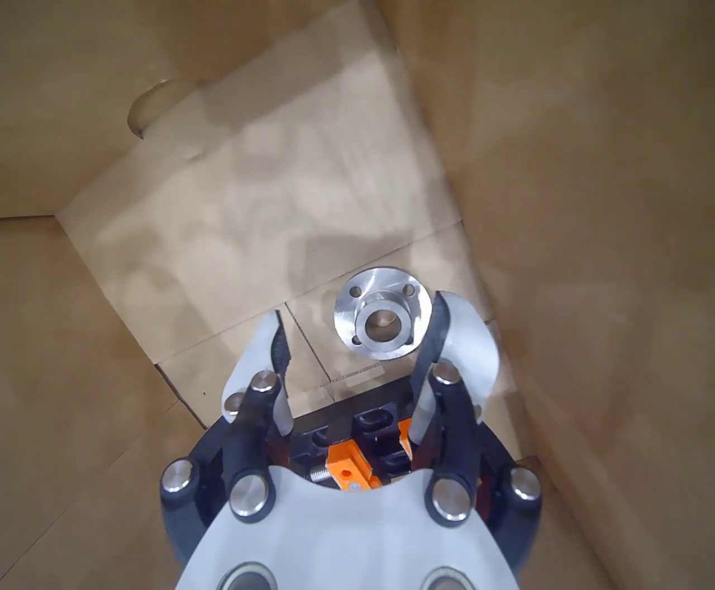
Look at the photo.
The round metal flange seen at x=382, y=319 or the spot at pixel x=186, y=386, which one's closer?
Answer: round metal flange seen at x=382, y=319
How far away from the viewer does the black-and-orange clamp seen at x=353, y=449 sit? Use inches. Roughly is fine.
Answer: 6
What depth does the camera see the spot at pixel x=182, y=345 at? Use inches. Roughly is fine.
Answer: 7
